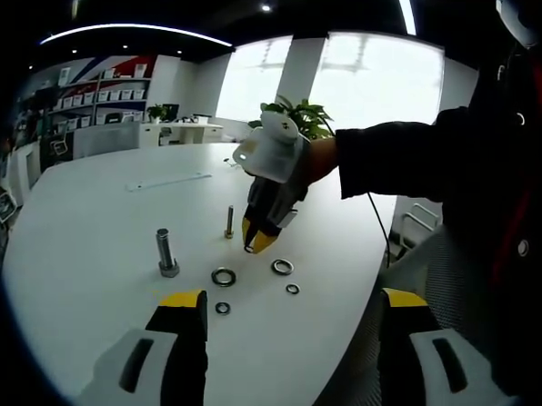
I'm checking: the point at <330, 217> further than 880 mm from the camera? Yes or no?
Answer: no
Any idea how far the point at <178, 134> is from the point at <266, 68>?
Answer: roughly 2005 mm
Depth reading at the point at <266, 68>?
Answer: I'd say 2863 mm.
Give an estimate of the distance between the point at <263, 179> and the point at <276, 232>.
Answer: Around 78 mm.
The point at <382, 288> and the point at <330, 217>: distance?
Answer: I'd say 262 mm.
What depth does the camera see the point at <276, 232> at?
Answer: The camera is 265 mm from the point at <276, 232>.
